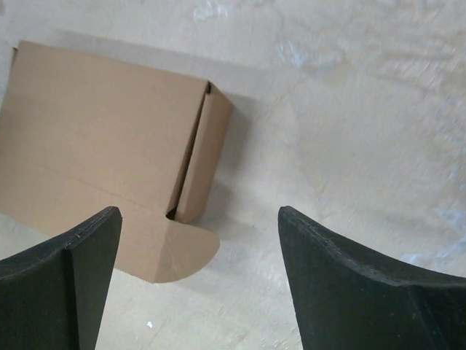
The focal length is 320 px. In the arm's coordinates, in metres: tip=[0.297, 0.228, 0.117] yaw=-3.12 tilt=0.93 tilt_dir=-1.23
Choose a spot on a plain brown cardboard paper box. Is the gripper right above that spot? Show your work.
Plain brown cardboard paper box: at (111, 127)
Going straight down, the gripper lands at: (252, 195)
Gap right in the picture ≈ -0.089 m
Gap up in the picture ≈ 0.050 m
Picture right, in the arm's axes = (cos(yaw), sin(yaw)) = (cos(-3.12), sin(-3.12)) = (-1.000, -0.022)
Picture up, in the arm's axes = (-sin(yaw), cos(yaw)) = (0.022, -1.000)
Move = gap right × picture right + gap up × picture up = -0.089 × (-1.000, -0.022) + 0.050 × (0.022, -1.000) = (0.090, -0.048) m
Goal = tip + move = (0.297, 0.228) + (0.090, -0.048) = (0.387, 0.180) m
Length of the move = √(0.090² + (-0.048)²) = 0.102 m
Lined up (within 0.02 m)? 0.102 ≥ 0.02, so no
